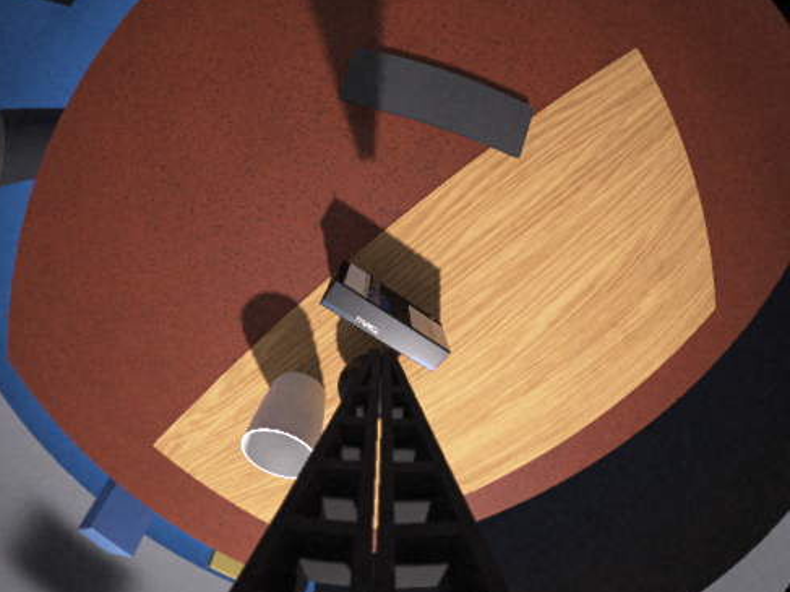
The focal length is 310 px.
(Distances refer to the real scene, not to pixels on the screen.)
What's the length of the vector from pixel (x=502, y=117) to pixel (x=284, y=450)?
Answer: about 252 mm
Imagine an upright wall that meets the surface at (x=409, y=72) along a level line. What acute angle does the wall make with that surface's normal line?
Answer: about 0°
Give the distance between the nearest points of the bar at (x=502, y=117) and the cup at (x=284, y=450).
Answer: about 176 mm
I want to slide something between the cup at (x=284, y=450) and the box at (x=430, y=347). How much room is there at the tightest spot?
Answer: about 69 mm
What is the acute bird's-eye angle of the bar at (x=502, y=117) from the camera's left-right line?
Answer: about 17°
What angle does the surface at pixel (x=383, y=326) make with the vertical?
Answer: about 90°
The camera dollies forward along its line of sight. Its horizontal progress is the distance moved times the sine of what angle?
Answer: about 23°
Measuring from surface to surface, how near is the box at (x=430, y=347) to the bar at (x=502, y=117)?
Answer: about 88 mm
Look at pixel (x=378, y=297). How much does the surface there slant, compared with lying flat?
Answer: about 89°
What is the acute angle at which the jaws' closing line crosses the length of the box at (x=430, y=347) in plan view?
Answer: about 34°
